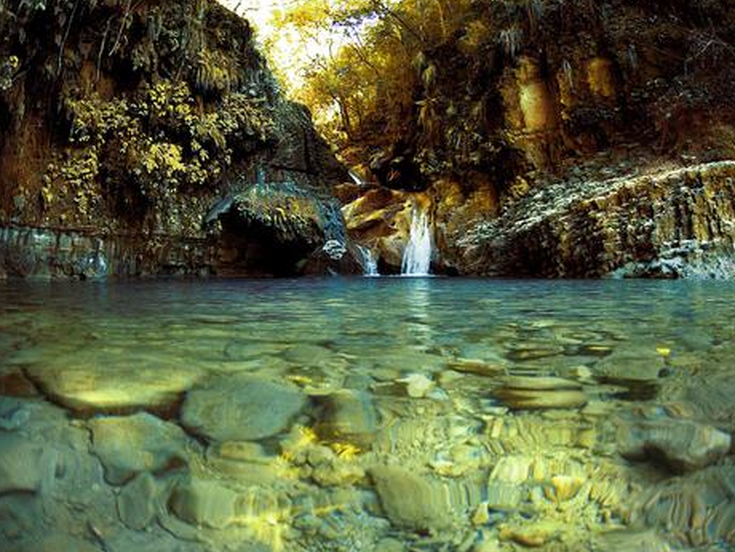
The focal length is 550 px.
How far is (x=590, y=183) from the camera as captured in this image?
11680 mm

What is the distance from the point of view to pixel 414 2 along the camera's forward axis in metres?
18.0

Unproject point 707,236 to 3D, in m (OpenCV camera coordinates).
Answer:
(5.61, -0.66, 8.98)

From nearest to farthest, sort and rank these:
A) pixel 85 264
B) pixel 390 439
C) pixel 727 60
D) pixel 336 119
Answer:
pixel 390 439 → pixel 85 264 → pixel 727 60 → pixel 336 119

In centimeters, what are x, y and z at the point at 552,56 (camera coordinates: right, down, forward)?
(444, -525, 1310)

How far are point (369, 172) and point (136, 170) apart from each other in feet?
33.1

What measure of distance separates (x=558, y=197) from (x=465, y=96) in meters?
4.22

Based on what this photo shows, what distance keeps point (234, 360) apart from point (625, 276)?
8631mm

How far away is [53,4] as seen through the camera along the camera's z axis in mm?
5701

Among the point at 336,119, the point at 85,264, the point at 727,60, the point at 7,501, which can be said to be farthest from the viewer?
the point at 336,119

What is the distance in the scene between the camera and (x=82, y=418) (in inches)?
51.2

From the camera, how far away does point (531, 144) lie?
1275 cm

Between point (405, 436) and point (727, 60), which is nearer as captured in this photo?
point (405, 436)

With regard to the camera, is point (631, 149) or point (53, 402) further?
point (631, 149)

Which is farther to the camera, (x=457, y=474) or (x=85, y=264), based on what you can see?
(x=85, y=264)

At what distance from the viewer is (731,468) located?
3.85 feet

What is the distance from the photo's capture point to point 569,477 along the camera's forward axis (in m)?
1.12

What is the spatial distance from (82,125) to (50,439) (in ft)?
24.2

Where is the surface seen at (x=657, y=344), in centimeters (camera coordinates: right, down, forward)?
(118, 28, 222)

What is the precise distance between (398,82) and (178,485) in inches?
705

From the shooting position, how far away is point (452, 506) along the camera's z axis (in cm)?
104

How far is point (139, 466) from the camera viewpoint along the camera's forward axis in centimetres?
112

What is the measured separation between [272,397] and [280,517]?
50 centimetres
